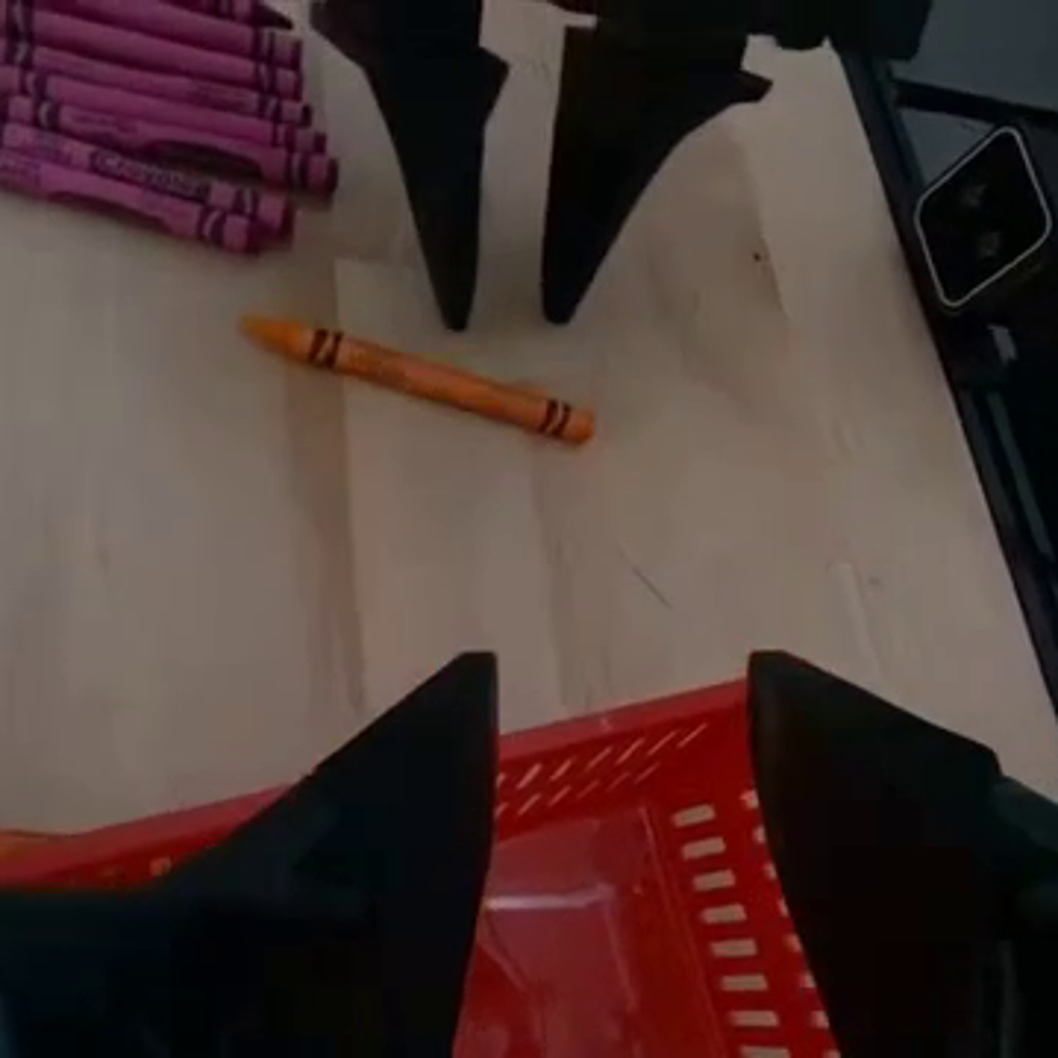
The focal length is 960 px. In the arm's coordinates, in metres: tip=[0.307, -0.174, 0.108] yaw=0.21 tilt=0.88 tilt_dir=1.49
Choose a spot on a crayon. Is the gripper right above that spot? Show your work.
Crayon: at (321, 348)
Where the gripper would land: (431, 857)
Error right in the image ≈ -0.038 m
Error up in the image ≈ 0.119 m
Image right, in the arm's axes = (cos(yaw), sin(yaw)) = (cos(0.21), sin(0.21)) = (0.978, 0.208)
Image up, in the arm's axes = (-sin(yaw), cos(yaw)) = (-0.208, 0.978)
Move = error right · image right + error up · image up = -0.038 · (0.978, 0.208) + 0.119 · (-0.208, 0.978) = (-0.062, 0.108) m
New position = tip + move = (0.307, -0.174) + (-0.062, 0.108) = (0.245, -0.066) m
Distance to move = √((-0.062)² + 0.108²) = 0.125 m
Lined up (within 0.02 m)? 0.125 ≥ 0.02, so no
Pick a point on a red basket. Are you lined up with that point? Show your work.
Red basket: at (642, 959)
Where the gripper would land: (431, 857)
Error right in the image ≈ 0.048 m
Error up in the image ≈ -0.019 m
Image right, in the arm's axes = (cos(yaw), sin(yaw)) = (cos(0.21), sin(0.21)) = (0.978, 0.208)
Image up, in the arm's axes = (-sin(yaw), cos(yaw)) = (-0.208, 0.978)
Move = error right · image right + error up · image up = 0.048 · (0.978, 0.208) + (-0.019) · (-0.208, 0.978) = (0.051, -0.009) m
New position = tip + move = (0.307, -0.174) + (0.051, -0.009) = (0.358, -0.183) m
Distance to move = √(0.051² + (-0.009)²) = 0.052 m
Lined up (within 0.02 m)? 0.052 ≥ 0.02, so no
